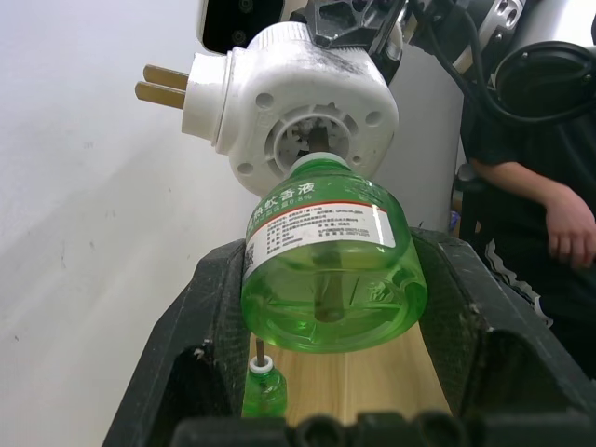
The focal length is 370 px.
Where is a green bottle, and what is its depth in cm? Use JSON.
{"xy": [333, 283], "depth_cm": 7.5}
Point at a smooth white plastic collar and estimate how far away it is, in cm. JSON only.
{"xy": [319, 155], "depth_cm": 10.1}
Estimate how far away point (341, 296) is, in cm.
7.8
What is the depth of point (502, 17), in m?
0.234
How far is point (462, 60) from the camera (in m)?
0.253
